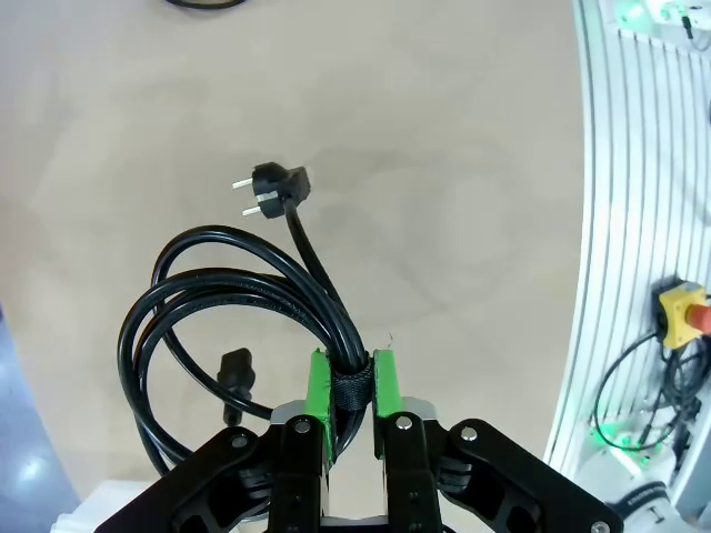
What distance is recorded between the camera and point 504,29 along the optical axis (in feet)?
0.875

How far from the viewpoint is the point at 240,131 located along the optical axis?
290mm

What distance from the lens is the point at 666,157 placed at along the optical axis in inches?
16.96

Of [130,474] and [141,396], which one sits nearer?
[141,396]

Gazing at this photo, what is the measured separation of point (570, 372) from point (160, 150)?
22.74 inches

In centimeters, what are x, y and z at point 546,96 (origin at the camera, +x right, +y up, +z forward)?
(15.7, 14.5, 28.1)

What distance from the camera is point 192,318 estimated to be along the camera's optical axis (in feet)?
1.087

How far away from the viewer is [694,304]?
0.421m

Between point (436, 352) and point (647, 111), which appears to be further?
point (647, 111)

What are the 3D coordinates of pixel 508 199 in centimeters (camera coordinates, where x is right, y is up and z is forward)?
(12.4, 6.0, 30.5)

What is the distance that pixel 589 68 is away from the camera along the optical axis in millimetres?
403

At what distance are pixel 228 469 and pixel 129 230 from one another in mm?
287

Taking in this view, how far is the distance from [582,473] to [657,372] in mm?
213

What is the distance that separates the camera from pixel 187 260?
314 mm

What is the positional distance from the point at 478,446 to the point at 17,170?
442 mm

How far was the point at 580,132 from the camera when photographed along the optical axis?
0.289m
